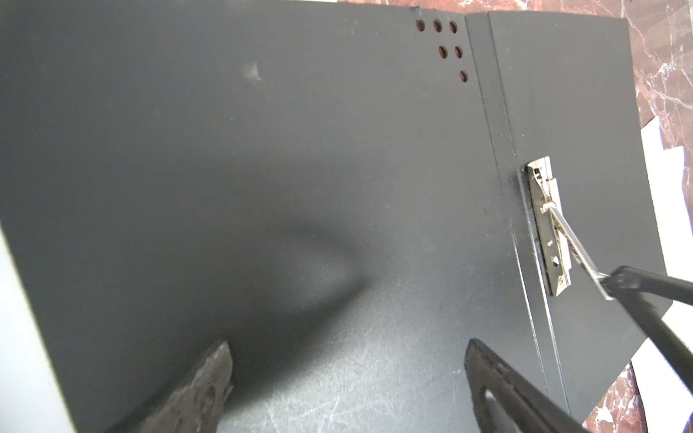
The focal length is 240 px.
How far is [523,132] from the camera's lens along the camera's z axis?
171mm

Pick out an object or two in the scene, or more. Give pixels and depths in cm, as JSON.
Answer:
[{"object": "clip lever", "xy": [574, 248], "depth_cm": 17.5}]

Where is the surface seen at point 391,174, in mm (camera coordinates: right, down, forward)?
(23, -20, 125)

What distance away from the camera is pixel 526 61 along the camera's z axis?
175mm

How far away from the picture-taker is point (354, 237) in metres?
0.115

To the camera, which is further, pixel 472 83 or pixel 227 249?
pixel 472 83

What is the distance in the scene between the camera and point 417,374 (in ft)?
0.417

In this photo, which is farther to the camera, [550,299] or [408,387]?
[550,299]

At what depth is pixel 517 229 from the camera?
0.540 ft

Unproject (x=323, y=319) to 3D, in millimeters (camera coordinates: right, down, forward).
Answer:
(-10, 43, 108)

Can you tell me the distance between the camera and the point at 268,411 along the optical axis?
98 millimetres

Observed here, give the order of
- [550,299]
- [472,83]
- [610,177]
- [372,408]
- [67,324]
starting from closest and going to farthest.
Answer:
[67,324], [372,408], [472,83], [550,299], [610,177]

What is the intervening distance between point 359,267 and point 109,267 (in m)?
0.092

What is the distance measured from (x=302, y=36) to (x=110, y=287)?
11.6 cm

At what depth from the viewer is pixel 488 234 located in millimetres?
153

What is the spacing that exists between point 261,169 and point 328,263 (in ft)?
0.156

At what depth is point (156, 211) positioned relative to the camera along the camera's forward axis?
85 millimetres

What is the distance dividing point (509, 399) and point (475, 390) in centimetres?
2.0
